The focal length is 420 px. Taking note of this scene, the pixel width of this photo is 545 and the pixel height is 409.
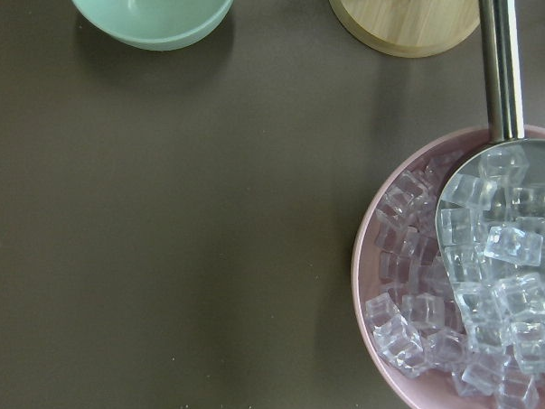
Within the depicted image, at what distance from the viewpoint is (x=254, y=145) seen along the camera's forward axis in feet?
1.18

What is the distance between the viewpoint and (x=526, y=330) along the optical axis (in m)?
0.27

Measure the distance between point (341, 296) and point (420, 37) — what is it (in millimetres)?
233

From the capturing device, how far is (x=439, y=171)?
29.4cm

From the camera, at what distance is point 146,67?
1.182 feet

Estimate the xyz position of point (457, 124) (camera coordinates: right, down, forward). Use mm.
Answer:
(162, -71, 366)

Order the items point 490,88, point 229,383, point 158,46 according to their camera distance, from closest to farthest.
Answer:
point 490,88 < point 158,46 < point 229,383

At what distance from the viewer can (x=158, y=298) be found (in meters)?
0.35

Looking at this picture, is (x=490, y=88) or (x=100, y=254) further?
(x=100, y=254)

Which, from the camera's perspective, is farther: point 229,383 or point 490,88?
point 229,383

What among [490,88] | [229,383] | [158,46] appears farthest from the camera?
[229,383]

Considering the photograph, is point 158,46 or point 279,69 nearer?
point 158,46

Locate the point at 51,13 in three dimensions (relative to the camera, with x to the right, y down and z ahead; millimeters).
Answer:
(-193, -167, 360)

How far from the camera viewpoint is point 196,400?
34.3 cm

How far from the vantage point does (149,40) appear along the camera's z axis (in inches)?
12.05

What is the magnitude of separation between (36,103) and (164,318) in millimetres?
213

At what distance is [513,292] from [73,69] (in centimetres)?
37.8

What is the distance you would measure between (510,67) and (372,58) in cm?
14.6

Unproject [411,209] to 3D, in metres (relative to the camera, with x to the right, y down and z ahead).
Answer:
(0.100, 0.003, 0.302)

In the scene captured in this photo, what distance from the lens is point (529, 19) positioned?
0.38m

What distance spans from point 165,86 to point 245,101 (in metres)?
0.07

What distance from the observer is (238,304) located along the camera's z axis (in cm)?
34.9
